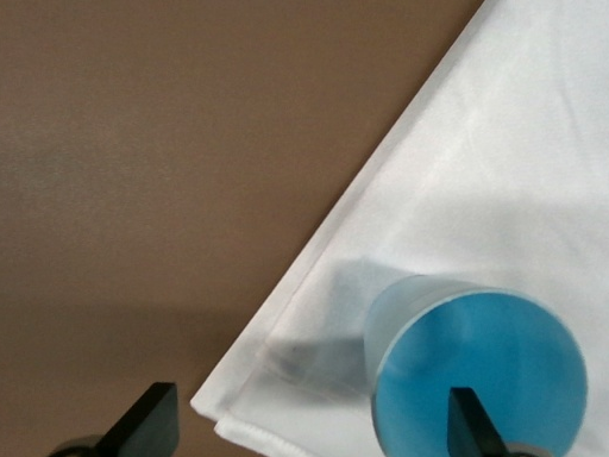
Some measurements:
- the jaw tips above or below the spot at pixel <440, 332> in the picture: below
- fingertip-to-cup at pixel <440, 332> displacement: 0.060 m right, then 0.006 m up, then 0.071 m forward
